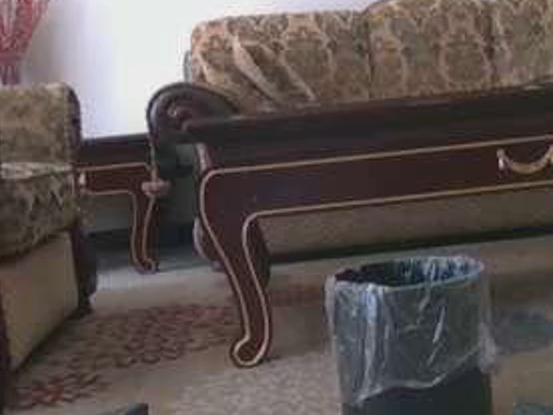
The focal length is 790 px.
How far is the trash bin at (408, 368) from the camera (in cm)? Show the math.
Actual size ≈ 20.8 cm
Edges: (339, 376), (494, 360)
Size in pixels = sqrt((494 - 339)^2 + (376 - 360)^2) = 156 px
Distance from the camera = focal length * actual size / size in pixels = 790 * 20.8 / 156 = 105.3 cm
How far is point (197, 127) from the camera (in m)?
1.411
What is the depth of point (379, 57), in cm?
332.0
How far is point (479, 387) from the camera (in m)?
1.052
